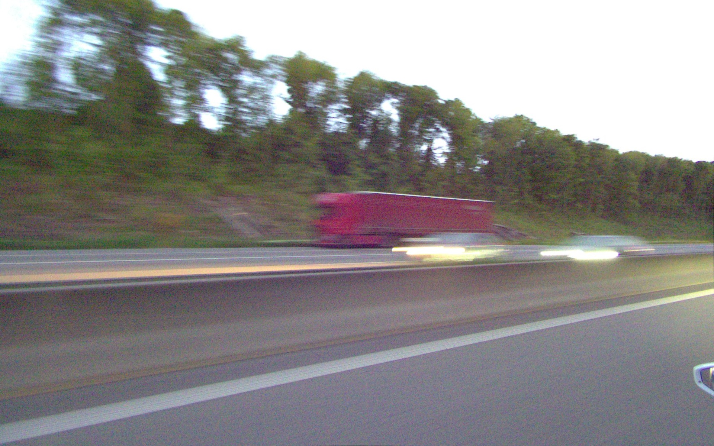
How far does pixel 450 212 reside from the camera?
101 ft

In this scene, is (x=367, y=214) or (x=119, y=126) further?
(x=119, y=126)

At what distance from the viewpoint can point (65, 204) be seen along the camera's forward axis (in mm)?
33266

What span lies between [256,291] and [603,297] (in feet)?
24.0

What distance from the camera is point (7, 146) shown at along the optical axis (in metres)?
36.5

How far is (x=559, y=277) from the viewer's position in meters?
7.23

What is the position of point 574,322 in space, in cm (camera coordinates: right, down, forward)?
(343, 148, 585)

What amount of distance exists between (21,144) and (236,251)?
35638mm

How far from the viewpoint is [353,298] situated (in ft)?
15.9

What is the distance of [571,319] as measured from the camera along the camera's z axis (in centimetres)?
596

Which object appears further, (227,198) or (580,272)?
(227,198)

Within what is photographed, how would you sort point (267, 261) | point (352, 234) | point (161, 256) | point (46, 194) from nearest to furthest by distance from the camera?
point (267, 261) → point (161, 256) → point (352, 234) → point (46, 194)

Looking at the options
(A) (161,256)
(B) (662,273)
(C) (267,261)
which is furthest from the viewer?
(A) (161,256)

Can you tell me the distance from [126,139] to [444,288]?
5784 cm

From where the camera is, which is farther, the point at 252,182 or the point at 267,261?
the point at 252,182

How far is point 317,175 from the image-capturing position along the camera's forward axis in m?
54.0

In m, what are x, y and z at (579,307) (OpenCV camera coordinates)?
(4.09, 1.47, 6.81)

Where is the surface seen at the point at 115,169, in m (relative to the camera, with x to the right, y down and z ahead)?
(-26.09, -5.79, 39.03)

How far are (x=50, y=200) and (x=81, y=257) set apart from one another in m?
23.6

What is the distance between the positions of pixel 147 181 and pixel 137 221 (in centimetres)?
1017

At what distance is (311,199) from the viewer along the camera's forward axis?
2012 inches

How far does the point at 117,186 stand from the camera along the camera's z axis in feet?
127

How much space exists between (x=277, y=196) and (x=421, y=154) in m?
39.7
